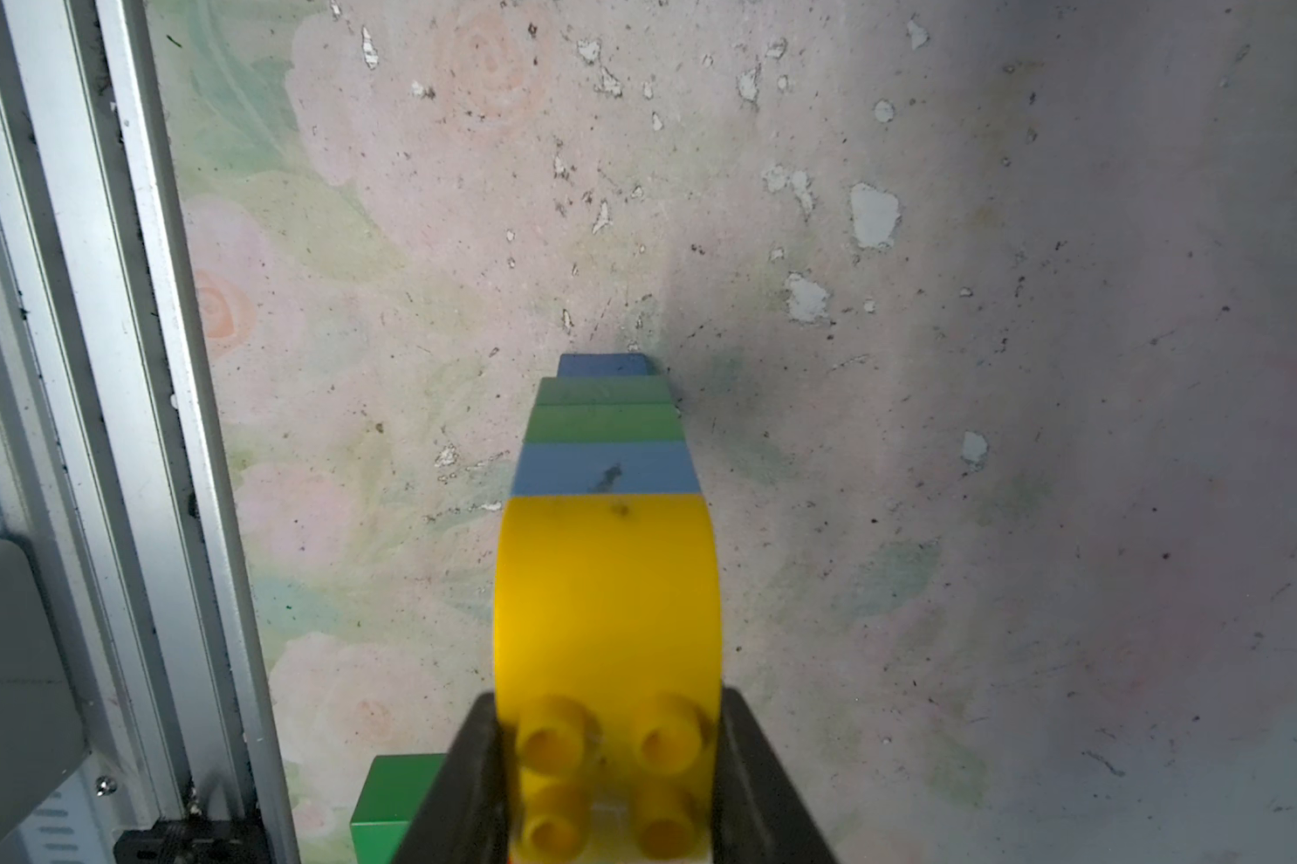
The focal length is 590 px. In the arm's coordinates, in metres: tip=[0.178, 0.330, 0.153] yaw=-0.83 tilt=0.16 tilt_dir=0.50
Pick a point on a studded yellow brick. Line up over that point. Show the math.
Studded yellow brick: pixel (606, 585)
Spot straight below the gripper: (596, 716)
Offset right in the image ≈ 0.001 m
Offset up in the image ≈ 0.026 m
Image right, in the arm's axes = (cos(yaw), sin(yaw)) = (cos(-0.83), sin(-0.83)) = (0.675, -0.738)
Image up, in the arm's axes = (-sin(yaw), cos(yaw)) = (0.738, 0.675)
Move = offset right * image right + offset up * image up = 0.001 * (0.675, -0.738) + 0.026 * (0.738, 0.675) = (0.020, 0.017) m
Goal = tip + move = (0.178, 0.330) + (0.020, 0.017) = (0.198, 0.347) m
Length of the move = sqrt(0.020^2 + 0.017^2) = 0.026 m
Lined up before the move (within 0.02 m)? 0.026 >= 0.02, so no
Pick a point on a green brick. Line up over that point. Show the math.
Green brick: pixel (559, 421)
Spot straight below the gripper: (596, 716)
Offset right in the image ≈ -0.006 m
Offset up in the image ≈ 0.032 m
Image right, in the arm's axes = (cos(yaw), sin(yaw)) = (cos(-0.83), sin(-0.83)) = (0.675, -0.738)
Image up, in the arm's axes = (-sin(yaw), cos(yaw)) = (0.738, 0.675)
Move = offset right * image right + offset up * image up = -0.006 * (0.675, -0.738) + 0.032 * (0.738, 0.675) = (0.020, 0.026) m
Goal = tip + move = (0.178, 0.330) + (0.020, 0.026) = (0.198, 0.356) m
Length of the move = sqrt(0.020^2 + 0.026^2) = 0.033 m
Lined up before the move (within 0.02 m)? 0.033 >= 0.02, so no
